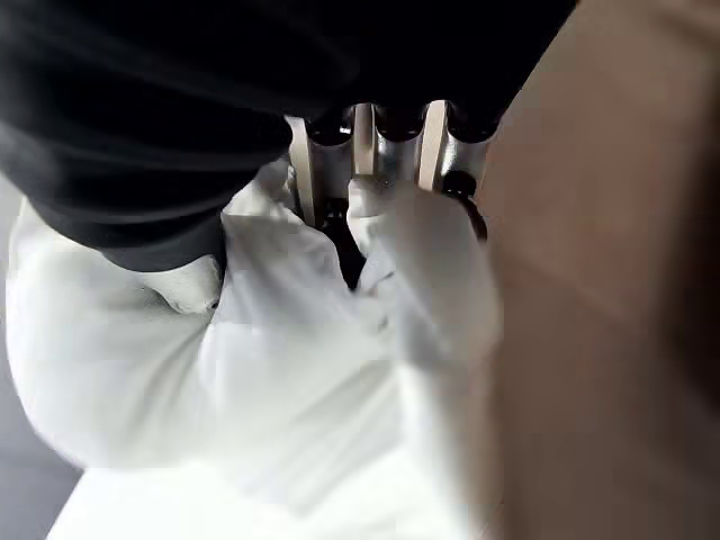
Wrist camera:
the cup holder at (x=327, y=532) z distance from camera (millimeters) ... Cup holder not visible
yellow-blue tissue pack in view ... NO
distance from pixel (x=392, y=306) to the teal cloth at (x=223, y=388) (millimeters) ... Not visible
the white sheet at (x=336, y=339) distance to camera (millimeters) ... 97
